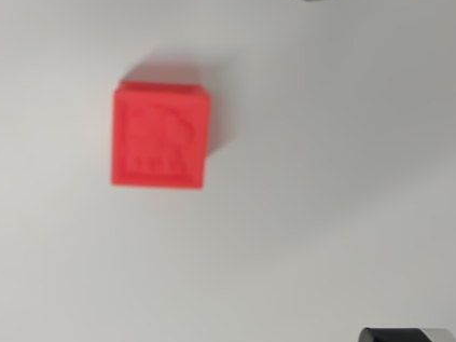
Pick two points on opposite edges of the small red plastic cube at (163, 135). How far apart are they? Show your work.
Real span ≈ 5.4 cm
Opposite edges: (115, 133), (207, 138)
Span in pixels = √((207 − 115)² + (138 − 133)²) = 92 px
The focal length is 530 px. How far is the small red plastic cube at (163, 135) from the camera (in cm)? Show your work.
Depth = focal length × real span / span in pixels = 530 × 5.4 / 92 = 31.1 cm
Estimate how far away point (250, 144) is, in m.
0.357
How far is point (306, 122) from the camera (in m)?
0.352
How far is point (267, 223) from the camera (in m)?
0.372
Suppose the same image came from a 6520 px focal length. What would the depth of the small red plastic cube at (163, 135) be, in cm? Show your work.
Depth = focal length × real span / span in pixels = 6520 × 5.4 / 92 = 382.7 cm
